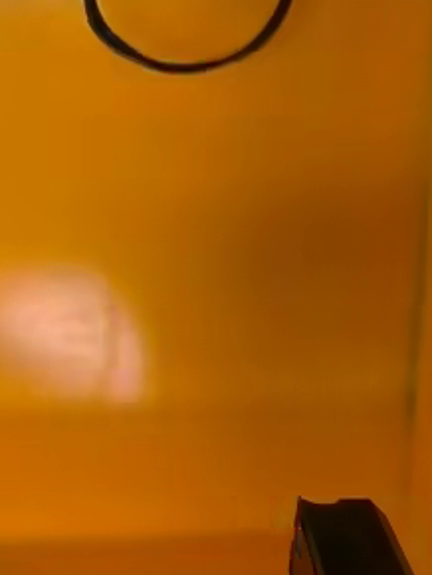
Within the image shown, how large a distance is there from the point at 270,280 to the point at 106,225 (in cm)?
4.9

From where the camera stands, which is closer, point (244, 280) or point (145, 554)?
point (244, 280)

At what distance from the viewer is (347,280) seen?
0.739 feet

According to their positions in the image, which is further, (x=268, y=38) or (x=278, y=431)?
(x=278, y=431)

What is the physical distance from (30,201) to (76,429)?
0.252ft

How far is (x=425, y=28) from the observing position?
0.191 m

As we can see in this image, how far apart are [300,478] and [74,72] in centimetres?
14.6

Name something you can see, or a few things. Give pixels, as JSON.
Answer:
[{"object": "looped black cable", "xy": [183, 68]}]

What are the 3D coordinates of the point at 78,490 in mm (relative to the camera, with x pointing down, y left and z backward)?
(64, 44, -257)

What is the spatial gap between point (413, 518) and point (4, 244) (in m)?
0.152

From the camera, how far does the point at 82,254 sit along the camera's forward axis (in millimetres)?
215

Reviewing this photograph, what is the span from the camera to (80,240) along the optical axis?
0.213 meters

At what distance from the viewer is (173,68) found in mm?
190

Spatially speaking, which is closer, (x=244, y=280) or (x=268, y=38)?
(x=268, y=38)

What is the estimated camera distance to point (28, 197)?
0.205 metres

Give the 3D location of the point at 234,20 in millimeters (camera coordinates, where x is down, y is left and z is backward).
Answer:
(-65, -5, -186)

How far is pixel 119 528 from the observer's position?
0.266 metres

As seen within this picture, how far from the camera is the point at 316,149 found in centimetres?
20.5
